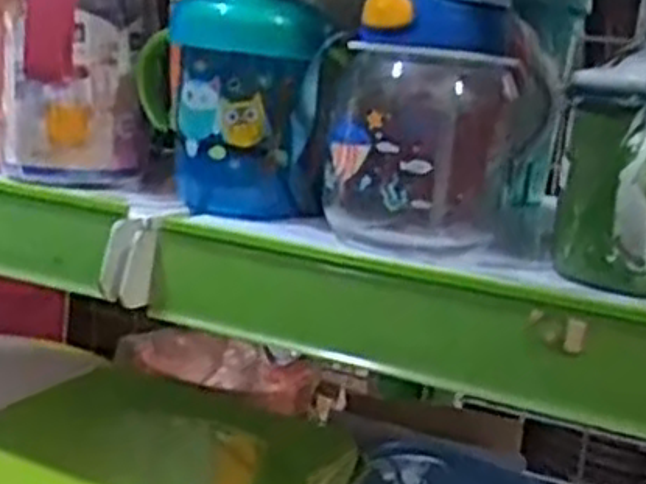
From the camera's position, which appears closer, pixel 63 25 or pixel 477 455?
pixel 63 25

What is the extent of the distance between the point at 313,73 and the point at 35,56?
13.0 cm

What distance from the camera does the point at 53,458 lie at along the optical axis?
57.2 cm

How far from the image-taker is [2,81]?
0.512m

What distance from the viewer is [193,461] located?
0.578m

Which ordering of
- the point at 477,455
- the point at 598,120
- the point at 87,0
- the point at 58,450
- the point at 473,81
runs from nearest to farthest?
the point at 598,120, the point at 473,81, the point at 87,0, the point at 58,450, the point at 477,455

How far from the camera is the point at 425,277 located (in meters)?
0.392

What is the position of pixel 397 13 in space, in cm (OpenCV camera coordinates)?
(3.1, -9.5, 40.3)

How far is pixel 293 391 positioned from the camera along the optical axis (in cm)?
74.0

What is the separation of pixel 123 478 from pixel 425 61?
0.303 m

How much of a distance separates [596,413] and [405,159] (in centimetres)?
12.6

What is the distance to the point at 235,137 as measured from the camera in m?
0.461

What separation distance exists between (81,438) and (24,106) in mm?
204

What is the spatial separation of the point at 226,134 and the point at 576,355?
196 millimetres

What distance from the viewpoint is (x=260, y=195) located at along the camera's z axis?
469 millimetres

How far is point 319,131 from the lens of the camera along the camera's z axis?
437 millimetres

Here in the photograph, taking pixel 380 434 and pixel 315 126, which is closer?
pixel 315 126

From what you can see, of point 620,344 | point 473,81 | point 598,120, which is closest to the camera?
point 620,344

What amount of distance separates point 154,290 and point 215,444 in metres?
0.177

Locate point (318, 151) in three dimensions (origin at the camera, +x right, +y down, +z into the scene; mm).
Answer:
(-2, -41, 438)

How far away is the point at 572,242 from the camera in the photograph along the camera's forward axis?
0.399 metres

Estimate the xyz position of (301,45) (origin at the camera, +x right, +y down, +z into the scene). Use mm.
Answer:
(-10, -89, 443)

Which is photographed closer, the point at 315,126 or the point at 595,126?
the point at 595,126
